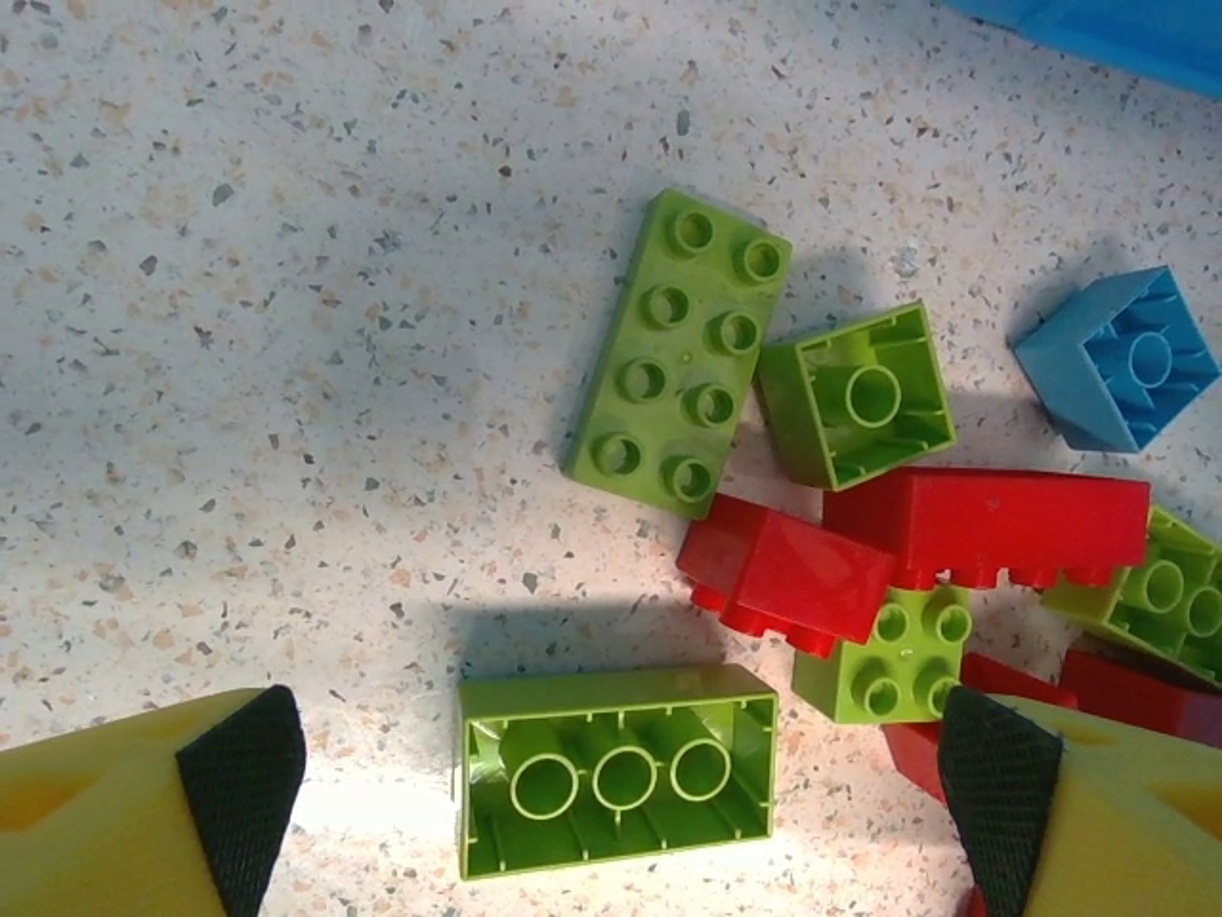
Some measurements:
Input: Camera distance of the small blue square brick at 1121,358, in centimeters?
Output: 17.1 centimeters.
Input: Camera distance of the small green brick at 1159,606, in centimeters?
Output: 18.0 centimeters.
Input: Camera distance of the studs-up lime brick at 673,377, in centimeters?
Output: 15.5 centimeters.
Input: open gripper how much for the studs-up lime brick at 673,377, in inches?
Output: 1.3 inches.
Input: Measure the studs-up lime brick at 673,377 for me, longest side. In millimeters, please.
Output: 62 millimeters.
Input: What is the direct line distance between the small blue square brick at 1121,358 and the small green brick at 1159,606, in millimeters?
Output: 62 millimeters.
